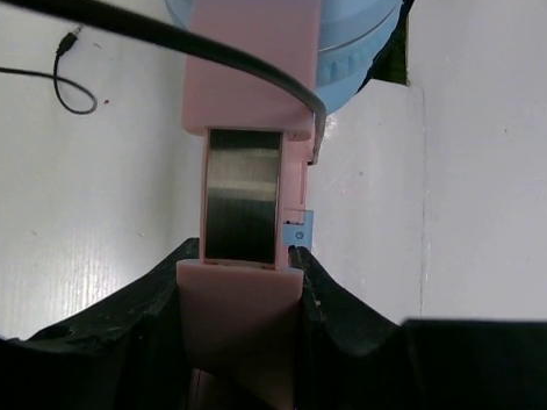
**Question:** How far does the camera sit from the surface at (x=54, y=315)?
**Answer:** Roughly 35.2 cm.

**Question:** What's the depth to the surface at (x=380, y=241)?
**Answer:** Looks like 43.2 cm.

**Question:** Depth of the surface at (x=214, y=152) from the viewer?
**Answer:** Maybe 10.0 cm.

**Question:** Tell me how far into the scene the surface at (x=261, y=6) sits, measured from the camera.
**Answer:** The surface at (x=261, y=6) sits about 10.2 cm away.

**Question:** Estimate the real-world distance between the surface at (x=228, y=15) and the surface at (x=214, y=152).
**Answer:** The distance is about 3.1 cm.

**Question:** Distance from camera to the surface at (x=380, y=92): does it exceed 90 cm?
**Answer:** no

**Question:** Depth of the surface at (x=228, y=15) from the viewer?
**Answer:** Looks like 10.2 cm.

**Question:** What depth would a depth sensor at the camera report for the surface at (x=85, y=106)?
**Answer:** Looks like 36.3 cm.

